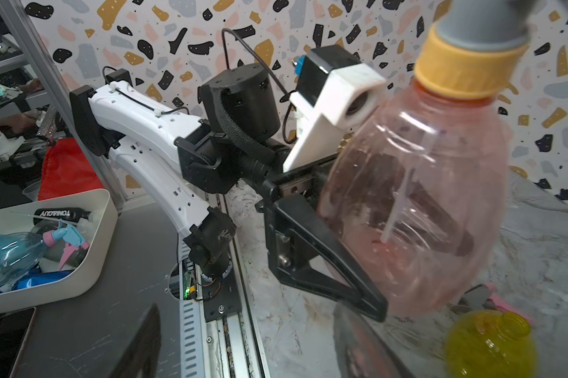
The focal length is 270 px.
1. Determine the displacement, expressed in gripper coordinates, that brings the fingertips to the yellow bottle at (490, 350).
Right by 0.302 meters, down by 0.253 meters and forward by 0.139 meters.
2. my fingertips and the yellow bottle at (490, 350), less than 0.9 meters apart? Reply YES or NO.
YES.
